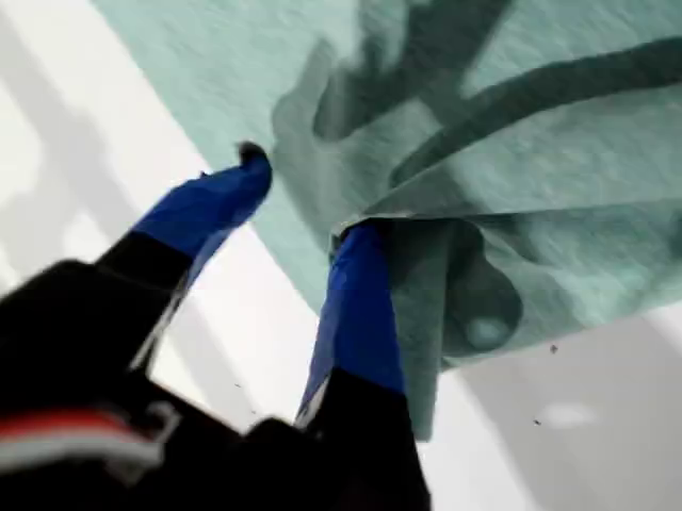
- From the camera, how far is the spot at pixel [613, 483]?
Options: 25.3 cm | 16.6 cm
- 16.6 cm
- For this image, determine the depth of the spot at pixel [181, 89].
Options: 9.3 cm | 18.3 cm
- 18.3 cm
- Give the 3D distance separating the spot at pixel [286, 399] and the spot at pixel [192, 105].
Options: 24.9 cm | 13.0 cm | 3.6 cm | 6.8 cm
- 13.0 cm
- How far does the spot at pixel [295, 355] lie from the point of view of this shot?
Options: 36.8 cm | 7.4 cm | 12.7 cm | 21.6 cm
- 21.6 cm
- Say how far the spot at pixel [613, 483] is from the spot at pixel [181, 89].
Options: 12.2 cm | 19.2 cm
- 19.2 cm
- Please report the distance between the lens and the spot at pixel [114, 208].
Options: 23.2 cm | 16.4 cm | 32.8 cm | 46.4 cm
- 23.2 cm
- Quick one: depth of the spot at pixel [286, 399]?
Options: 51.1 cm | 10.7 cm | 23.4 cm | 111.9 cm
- 23.4 cm
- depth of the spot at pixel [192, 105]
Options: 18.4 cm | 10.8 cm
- 18.4 cm
